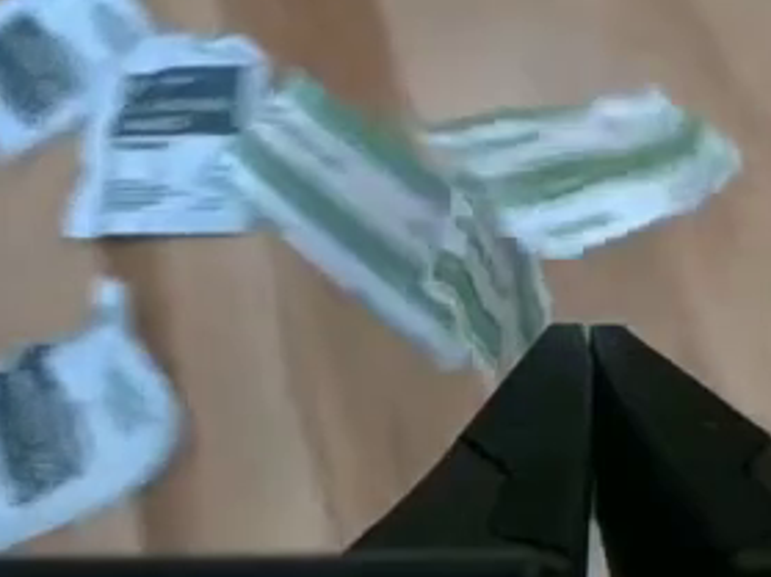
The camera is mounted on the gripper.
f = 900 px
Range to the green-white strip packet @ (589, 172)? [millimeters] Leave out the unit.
205

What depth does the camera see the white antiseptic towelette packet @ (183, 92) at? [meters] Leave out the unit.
0.236

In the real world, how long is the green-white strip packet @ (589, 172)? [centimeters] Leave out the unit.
6.0

